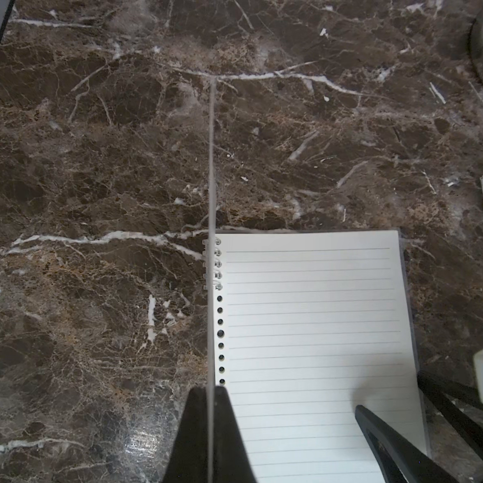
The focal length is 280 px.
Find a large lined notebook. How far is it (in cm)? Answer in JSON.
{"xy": [314, 345], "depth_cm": 25.0}
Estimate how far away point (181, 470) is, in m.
0.062
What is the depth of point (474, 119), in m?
0.287
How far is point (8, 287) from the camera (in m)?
0.260
